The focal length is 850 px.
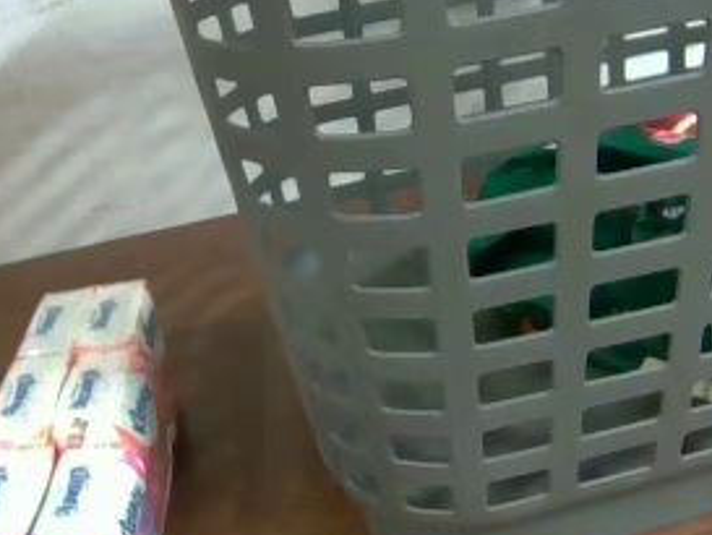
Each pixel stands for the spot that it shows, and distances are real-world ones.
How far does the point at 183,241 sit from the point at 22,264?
0.119 meters

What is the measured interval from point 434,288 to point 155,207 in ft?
1.426

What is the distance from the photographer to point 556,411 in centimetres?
25.4

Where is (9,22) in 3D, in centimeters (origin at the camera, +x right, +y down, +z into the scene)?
(-22.2, -15.7, 53.8)

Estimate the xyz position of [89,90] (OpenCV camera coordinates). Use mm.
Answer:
(-180, -119, 569)

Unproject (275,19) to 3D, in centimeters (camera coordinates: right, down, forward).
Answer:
(-1.8, -5.3, 18.4)

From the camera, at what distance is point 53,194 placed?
0.593 m

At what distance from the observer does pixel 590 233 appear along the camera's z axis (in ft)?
0.708

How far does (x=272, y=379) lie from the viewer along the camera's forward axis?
0.433 metres

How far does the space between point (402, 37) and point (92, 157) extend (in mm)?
453

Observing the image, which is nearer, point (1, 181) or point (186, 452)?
point (186, 452)

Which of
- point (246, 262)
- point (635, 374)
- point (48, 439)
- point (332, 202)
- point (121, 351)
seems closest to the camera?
point (332, 202)

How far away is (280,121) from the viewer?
0.198 metres

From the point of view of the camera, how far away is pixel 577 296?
0.228 metres

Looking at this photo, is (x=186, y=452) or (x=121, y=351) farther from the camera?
(x=186, y=452)

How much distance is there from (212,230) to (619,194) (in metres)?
0.432

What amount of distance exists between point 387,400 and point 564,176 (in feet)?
0.315

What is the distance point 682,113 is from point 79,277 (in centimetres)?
45.5

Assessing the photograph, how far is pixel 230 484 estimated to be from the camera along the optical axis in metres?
0.366

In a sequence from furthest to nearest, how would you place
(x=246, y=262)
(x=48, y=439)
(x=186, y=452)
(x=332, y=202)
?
(x=246, y=262), (x=186, y=452), (x=48, y=439), (x=332, y=202)

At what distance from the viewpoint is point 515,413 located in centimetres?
24.9

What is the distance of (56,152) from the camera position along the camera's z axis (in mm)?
580

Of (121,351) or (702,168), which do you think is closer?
(702,168)
